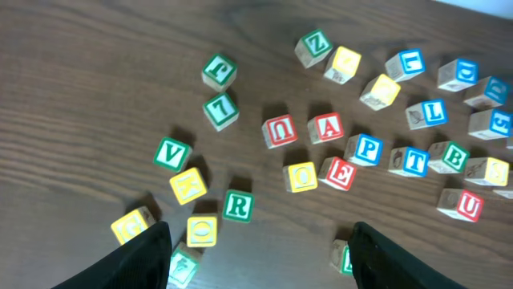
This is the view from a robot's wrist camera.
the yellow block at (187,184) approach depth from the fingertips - 0.157 meters
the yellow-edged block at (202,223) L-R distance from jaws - 0.058 meters left
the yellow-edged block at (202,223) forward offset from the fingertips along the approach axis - 0.136 meters
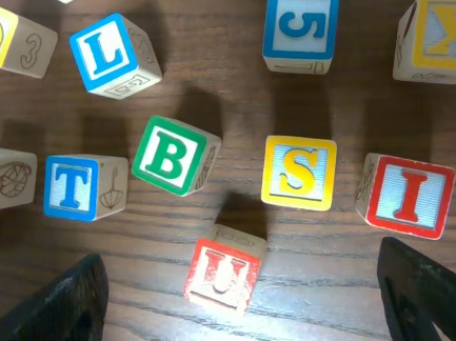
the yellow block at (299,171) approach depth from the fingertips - 0.058 meters
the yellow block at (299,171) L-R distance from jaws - 0.029 meters right
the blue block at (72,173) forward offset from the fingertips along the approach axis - 0.076 meters
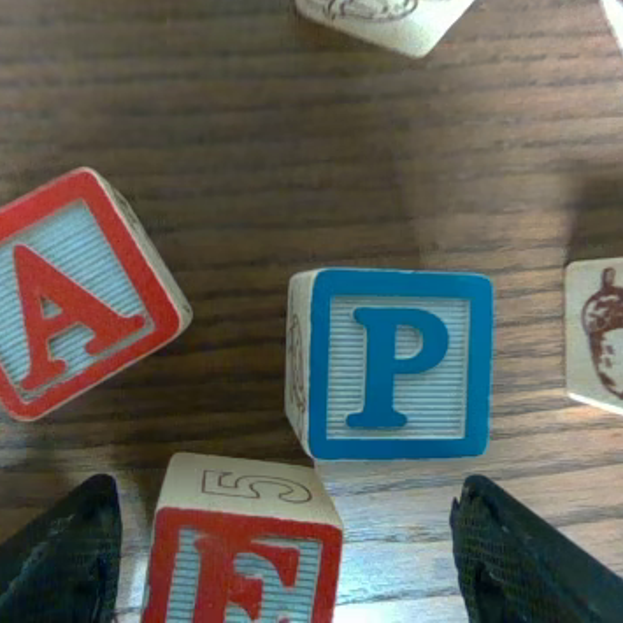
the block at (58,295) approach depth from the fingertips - 0.005 meters
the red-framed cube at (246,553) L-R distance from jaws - 0.005 meters left
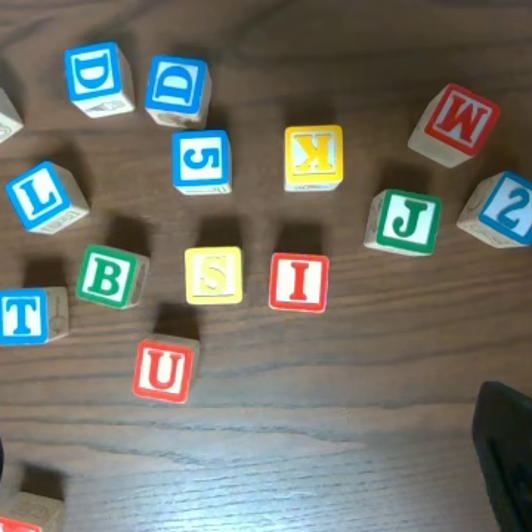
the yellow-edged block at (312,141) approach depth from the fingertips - 0.186 meters
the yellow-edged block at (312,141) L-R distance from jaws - 0.047 meters right
